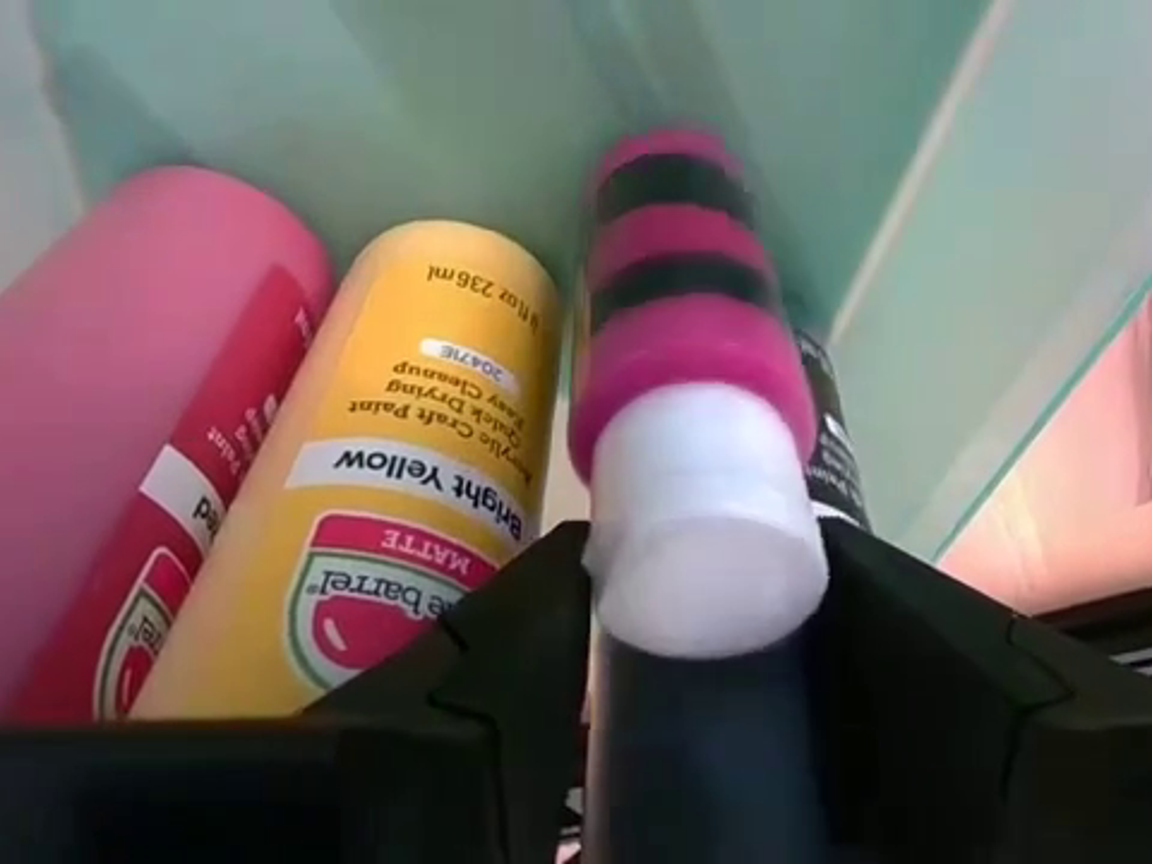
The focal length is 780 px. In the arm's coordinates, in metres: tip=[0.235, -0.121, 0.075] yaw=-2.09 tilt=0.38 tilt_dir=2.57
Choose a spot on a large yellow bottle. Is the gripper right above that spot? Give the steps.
Large yellow bottle: pixel (361, 519)
Going straight down, the gripper lands at: (718, 562)
Offset right in the image ≈ -0.050 m
Offset up in the image ≈ 0.006 m
Image right, in the arm's axes = (cos(yaw), sin(yaw)) = (cos(-2.09), sin(-2.09)) = (-0.496, -0.868)
Image up, in the arm's axes = (-sin(yaw), cos(yaw)) = (0.868, -0.496)
Move = offset right * image right + offset up * image up = -0.050 * (-0.496, -0.868) + 0.006 * (0.868, -0.496) = (0.030, 0.040) m
Goal = tip + move = (0.235, -0.121) + (0.030, 0.040) = (0.265, -0.081) m
Distance to move = sqrt(0.030^2 + 0.040^2) = 0.050 m
Lined up (within 0.02 m)? 0.050 >= 0.02, so no
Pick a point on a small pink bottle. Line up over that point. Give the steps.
Small pink bottle: pixel (687, 361)
Going straight down, the gripper lands at: (718, 562)
Offset right in the image ≈ -0.006 m
Offset up in the image ≈ 0.029 m
Image right, in the arm's axes = (cos(yaw), sin(yaw)) = (cos(-2.09), sin(-2.09)) = (-0.496, -0.868)
Image up, in the arm's axes = (-sin(yaw), cos(yaw)) = (0.868, -0.496)
Move = offset right * image right + offset up * image up = -0.006 * (-0.496, -0.868) + 0.029 * (0.868, -0.496) = (0.028, -0.009) m
Goal = tip + move = (0.235, -0.121) + (0.028, -0.009) = (0.263, -0.130) m
Distance to move = sqrt(0.028^2 + (-0.009)^2) = 0.029 m
Lined up before moving (within 0.02 m)? 0.029 >= 0.02, so no
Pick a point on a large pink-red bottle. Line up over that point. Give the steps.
Large pink-red bottle: pixel (87, 457)
Going straight down, the gripper lands at: (718, 562)
Offset right in the image ≈ -0.088 m
Offset up in the image ≈ 0.012 m
Image right, in the arm's axes = (cos(yaw), sin(yaw)) = (cos(-2.09), sin(-2.09)) = (-0.496, -0.868)
Image up, in the arm's axes = (-sin(yaw), cos(yaw)) = (0.868, -0.496)
Move = offset right * image right + offset up * image up = -0.088 * (-0.496, -0.868) + 0.012 * (0.868, -0.496) = (0.054, 0.070) m
Goal = tip + move = (0.235, -0.121) + (0.054, 0.070) = (0.289, -0.051) m
Distance to move = sqrt(0.054^2 + 0.070^2) = 0.088 m
Lined up before moving (within 0.02 m)? 0.088 >= 0.02, so no
